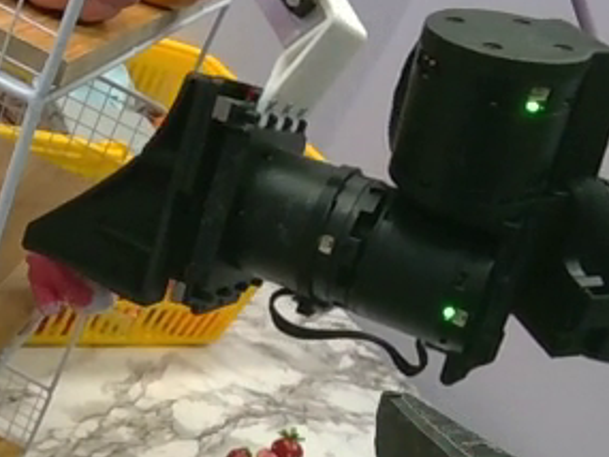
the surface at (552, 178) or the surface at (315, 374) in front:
surface at (552, 178)
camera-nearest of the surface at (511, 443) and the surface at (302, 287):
surface at (302, 287)
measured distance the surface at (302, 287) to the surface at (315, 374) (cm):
68.2
